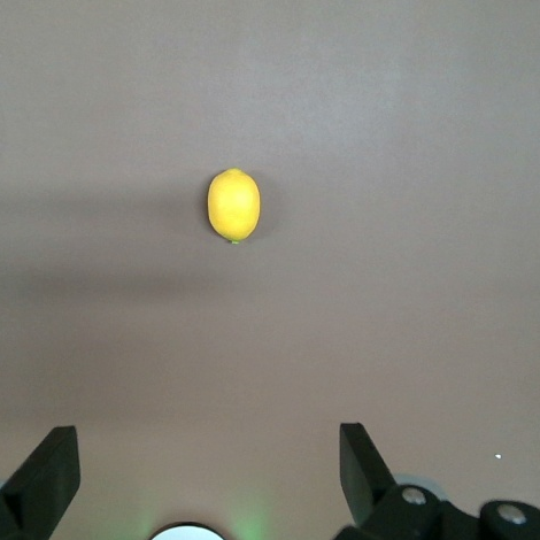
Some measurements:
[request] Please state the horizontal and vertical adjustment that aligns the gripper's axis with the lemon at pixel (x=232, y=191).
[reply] right by 0.6cm, up by 10.6cm
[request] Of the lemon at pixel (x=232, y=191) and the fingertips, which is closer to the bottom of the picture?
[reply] the fingertips
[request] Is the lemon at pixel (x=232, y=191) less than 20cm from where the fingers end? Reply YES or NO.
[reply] NO
